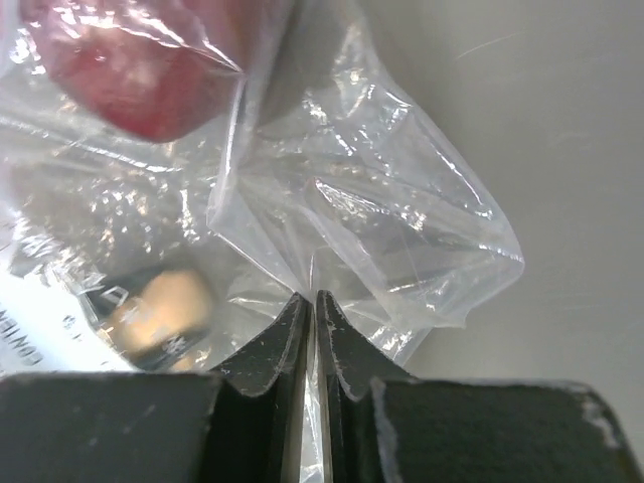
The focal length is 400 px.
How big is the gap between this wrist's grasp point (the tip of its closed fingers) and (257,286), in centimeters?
4.8

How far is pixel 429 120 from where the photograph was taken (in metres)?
0.150

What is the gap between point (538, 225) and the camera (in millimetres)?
145

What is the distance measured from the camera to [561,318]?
5.90 inches

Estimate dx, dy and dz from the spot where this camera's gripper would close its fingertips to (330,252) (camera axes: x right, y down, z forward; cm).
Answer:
(0.7, -1.7, 2.5)

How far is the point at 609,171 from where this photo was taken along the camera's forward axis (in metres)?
0.134

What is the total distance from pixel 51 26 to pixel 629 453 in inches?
7.41

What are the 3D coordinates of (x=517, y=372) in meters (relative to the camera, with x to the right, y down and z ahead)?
(0.080, 0.053, 0.161)

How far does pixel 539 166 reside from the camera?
141 millimetres

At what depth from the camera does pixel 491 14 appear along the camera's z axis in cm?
13.5

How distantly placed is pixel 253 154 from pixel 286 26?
5.4cm

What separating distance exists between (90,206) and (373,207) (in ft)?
0.448

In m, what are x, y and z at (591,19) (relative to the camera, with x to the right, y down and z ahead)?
(0.087, -0.073, 0.126)

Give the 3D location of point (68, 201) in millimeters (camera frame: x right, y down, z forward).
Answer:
(-122, -21, 189)

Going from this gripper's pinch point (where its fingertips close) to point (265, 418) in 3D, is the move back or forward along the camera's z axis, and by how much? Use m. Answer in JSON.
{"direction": "back", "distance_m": 0.103}

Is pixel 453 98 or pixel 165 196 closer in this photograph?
pixel 453 98

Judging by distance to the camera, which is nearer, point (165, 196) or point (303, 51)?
point (303, 51)

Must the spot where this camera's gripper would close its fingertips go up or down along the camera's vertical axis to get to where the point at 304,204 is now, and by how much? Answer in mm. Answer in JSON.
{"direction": "up", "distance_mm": 38}

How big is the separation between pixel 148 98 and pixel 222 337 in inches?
4.43

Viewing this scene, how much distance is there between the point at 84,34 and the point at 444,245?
155 millimetres

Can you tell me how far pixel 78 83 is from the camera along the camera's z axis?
145 millimetres

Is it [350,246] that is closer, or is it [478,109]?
[478,109]

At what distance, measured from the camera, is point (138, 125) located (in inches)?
5.93

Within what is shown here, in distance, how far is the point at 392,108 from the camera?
0.505 ft

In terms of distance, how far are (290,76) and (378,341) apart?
0.119 meters
